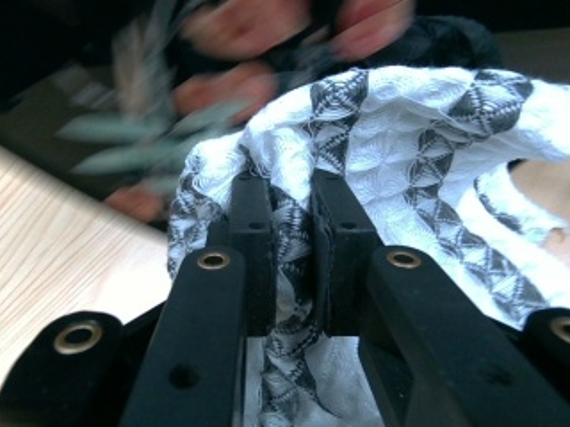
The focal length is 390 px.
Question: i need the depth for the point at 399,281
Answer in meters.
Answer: 0.069 meters.

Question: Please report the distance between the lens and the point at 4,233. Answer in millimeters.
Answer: 159 millimeters.

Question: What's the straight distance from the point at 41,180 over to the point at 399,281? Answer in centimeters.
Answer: 17.0 centimeters.

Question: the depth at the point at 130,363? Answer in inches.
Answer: 2.4 inches.

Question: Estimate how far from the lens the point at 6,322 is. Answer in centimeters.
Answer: 14.0 centimeters.

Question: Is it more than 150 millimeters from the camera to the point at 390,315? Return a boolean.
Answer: False

